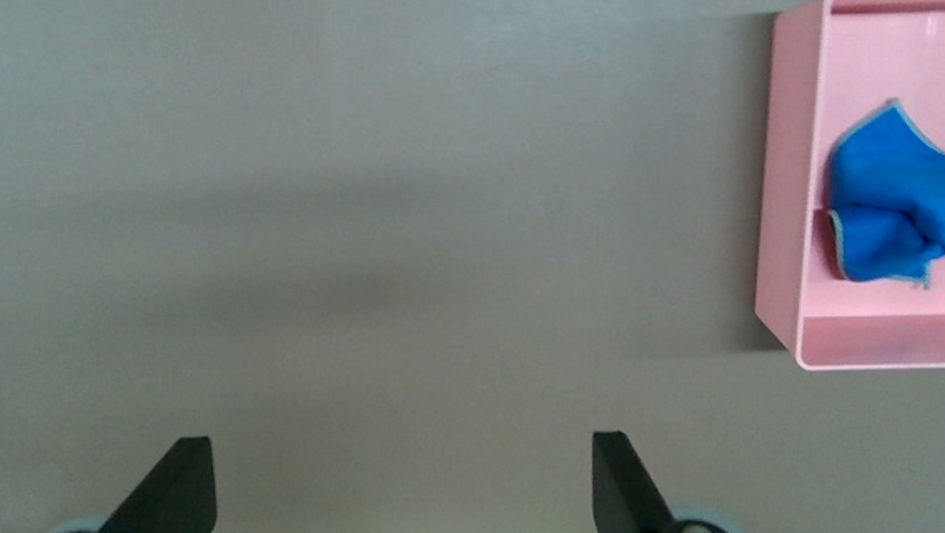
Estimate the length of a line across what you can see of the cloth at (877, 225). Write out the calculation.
Physical span ≈ 15.1 cm
Opposite edges: (849, 279), (925, 138)
Span in the image = sqrt((925 - 849)^2 + (279 - 138)^2) = 160 px
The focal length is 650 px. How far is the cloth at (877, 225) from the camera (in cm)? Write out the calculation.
Depth = focal length * physical span / span in the image = 650 * 15.1 / 160 = 61.3 cm
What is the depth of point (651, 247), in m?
0.64
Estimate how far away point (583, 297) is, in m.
0.65
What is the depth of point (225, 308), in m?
0.66
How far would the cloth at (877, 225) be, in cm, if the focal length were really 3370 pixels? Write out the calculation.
Depth = focal length * physical span / span in the image = 3370 * 15.1 / 160 = 318.0 cm
